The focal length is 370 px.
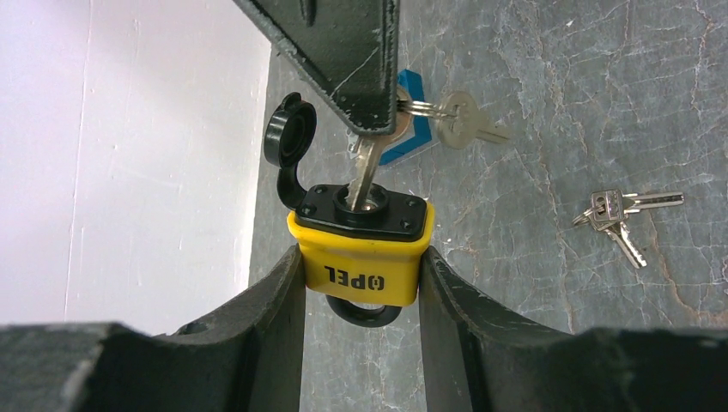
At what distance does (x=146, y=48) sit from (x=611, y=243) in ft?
2.000

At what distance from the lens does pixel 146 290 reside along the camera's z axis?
1.805 feet

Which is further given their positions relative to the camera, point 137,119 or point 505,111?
point 137,119

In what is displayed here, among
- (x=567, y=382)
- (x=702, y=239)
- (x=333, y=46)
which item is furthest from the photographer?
(x=702, y=239)

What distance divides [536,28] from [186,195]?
1.716 ft

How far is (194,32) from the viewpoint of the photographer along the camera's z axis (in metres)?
0.562

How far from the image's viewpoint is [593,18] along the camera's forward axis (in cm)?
22.0

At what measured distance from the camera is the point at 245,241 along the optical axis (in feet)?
2.042

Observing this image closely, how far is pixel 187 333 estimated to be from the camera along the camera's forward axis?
0.071 m

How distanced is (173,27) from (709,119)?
0.626m

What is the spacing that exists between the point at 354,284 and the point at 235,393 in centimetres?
7.6

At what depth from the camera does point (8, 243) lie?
456mm

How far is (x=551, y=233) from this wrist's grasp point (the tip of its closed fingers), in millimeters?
142

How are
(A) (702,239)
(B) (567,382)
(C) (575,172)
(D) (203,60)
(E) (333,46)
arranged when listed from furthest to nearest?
(D) (203,60)
(C) (575,172)
(A) (702,239)
(E) (333,46)
(B) (567,382)

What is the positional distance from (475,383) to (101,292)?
0.605 metres

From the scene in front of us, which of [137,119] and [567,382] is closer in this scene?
[567,382]

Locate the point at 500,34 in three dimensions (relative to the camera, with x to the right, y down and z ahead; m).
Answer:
(0.095, -0.126, 0.269)

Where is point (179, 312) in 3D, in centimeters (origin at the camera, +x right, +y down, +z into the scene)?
(-29.9, 16.6, 58.1)

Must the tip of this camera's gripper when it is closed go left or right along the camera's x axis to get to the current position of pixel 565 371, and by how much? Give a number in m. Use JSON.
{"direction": "right", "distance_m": 0.025}

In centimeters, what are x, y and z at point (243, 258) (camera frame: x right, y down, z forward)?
(-21.3, 8.7, 62.4)

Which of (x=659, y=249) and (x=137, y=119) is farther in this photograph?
(x=137, y=119)

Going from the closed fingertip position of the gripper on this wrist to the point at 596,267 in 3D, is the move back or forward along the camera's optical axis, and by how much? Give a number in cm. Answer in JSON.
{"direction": "forward", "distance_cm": 6.1}

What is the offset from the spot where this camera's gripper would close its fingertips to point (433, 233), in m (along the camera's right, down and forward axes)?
(0.055, 0.003, 0.157)

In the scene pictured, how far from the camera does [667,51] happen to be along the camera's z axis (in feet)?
0.626

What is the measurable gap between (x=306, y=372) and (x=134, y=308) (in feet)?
0.948

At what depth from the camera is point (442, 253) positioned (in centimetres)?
29.8

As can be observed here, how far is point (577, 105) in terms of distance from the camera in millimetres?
224
